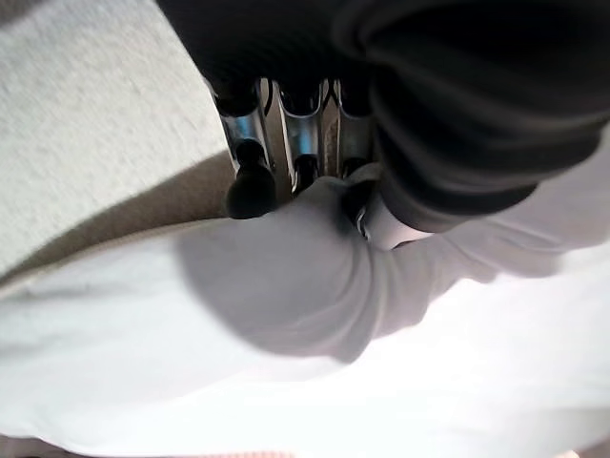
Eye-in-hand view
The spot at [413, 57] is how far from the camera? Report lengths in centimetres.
Approx. 6 cm.
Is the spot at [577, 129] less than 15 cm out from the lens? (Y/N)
Y.
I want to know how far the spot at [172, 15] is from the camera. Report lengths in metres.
Approx. 0.09 m.
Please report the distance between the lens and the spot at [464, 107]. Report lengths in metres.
Approx. 0.07 m.
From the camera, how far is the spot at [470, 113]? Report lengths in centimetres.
Approx. 7 cm.
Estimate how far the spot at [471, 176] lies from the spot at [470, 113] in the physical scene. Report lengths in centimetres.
Approx. 2 cm.
